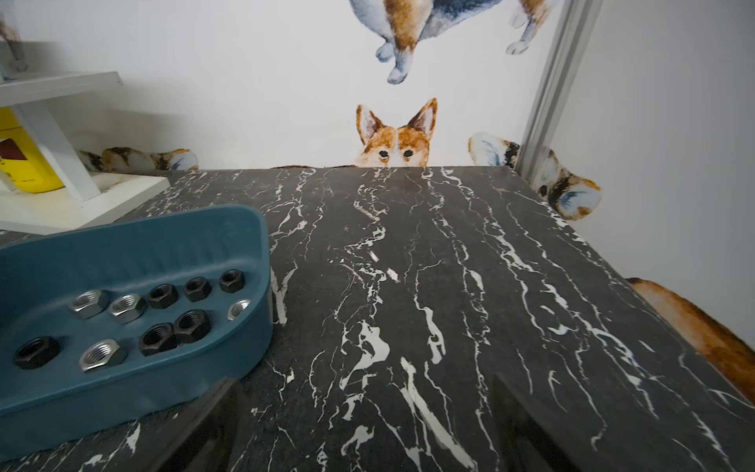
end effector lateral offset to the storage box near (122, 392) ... 15.0 cm to the left
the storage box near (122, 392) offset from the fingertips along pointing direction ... 4.1 cm
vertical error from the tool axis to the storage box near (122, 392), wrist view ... 6.3 cm down
